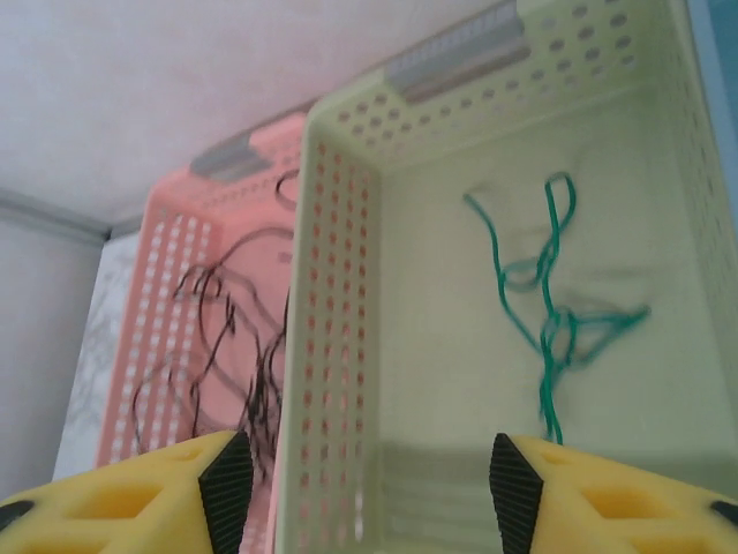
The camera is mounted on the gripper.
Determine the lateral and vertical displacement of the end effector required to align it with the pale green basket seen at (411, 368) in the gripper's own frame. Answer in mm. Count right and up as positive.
26, -112

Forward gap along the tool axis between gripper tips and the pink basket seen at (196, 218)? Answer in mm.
358

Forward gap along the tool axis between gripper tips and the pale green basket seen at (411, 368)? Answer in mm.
178

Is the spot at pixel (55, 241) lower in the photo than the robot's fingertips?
no

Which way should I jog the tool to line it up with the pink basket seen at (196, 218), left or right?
left

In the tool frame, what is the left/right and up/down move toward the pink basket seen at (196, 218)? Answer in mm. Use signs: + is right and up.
-173, -68

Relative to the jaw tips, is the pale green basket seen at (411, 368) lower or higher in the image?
higher

